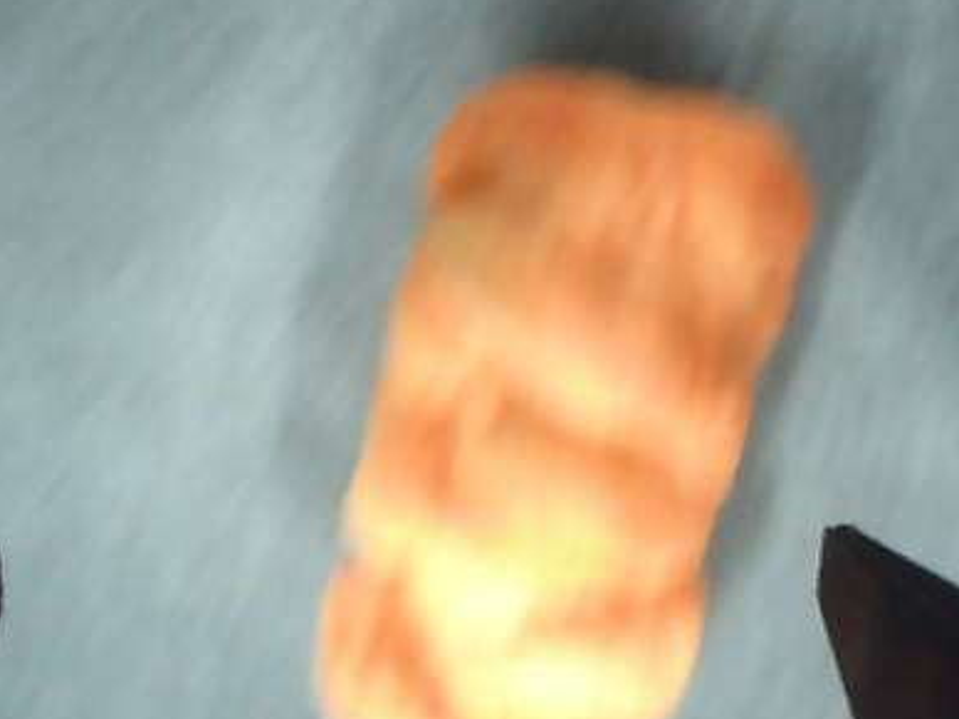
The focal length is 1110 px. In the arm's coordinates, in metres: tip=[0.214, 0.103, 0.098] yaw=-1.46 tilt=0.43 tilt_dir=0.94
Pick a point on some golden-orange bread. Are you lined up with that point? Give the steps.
Golden-orange bread: pixel (599, 282)
Spot straight below the gripper: (491, 491)
Gap right in the image ≈ 0.012 m
Gap up in the image ≈ 0.030 m
Image right, in the arm's axes = (cos(yaw), sin(yaw)) = (cos(-1.46), sin(-1.46)) = (0.111, -0.994)
Image up, in the arm's axes = (-sin(yaw), cos(yaw)) = (0.994, 0.111)
Move = gap right · image right + gap up · image up = 0.012 · (0.111, -0.994) + 0.030 · (0.994, 0.111) = (0.031, -0.009) m
Target = tip + move = (0.214, 0.103) + (0.031, -0.009) = (0.245, 0.094) m
Length of the move = √(0.031² + (-0.009)²) = 0.032 m
Lined up (within 0.02 m)? 0.032 ≥ 0.02, so no
